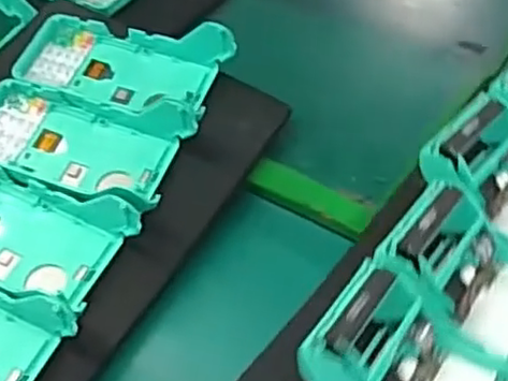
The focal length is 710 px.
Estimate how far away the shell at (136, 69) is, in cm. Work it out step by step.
Edges: (15, 62), (218, 71)
Actual size ≈ 16.2 cm
Apparent size = √((218 - 15)² + (71 - 62)²) = 203 px
Distance from the camera = focal length × actual size / apparent size = 710 × 16.2 / 203 = 56.7 cm
